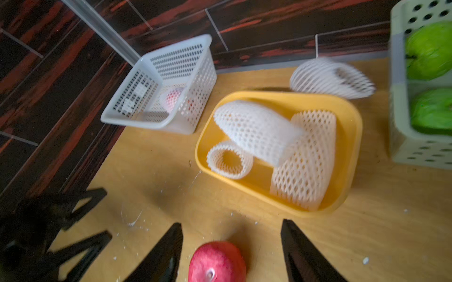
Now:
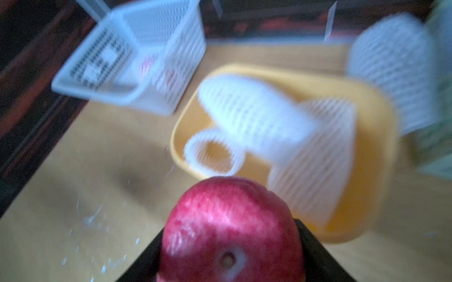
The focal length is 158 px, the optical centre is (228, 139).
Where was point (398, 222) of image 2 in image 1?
[379, 203]
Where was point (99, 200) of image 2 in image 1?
[138, 207]
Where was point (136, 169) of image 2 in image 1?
[167, 180]
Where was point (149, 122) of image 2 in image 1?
[175, 141]
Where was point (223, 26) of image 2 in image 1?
[230, 58]
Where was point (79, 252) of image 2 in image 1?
[126, 249]
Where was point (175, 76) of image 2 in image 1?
[194, 103]
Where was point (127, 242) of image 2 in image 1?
hidden
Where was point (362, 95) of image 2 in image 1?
[336, 106]
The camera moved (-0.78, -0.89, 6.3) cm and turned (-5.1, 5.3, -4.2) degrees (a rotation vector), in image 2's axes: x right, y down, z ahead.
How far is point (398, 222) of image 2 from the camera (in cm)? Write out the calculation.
In image 1: (379, 203)
Lens distortion: small, but non-square pixels can throw off triangulation
Estimated depth ≈ 16.1 cm
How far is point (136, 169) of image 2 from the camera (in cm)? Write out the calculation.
In image 1: (167, 180)
Lens distortion: small
Corrected for the turn = (167, 180) rotated by (5.1, -5.3, 4.2) degrees = (148, 161)
Shift in x = 148 − 136 = 12 px
Pixels from centre = 148 − 228 = -80 px
Depth = (focal length × move right − pixels from centre × move ahead) / shift = (158 × (-0.78) − (-80) × 6.3) / 12 = (-123.24 − (-504)) / 12 = 380.76 / 12 = 31.7 cm
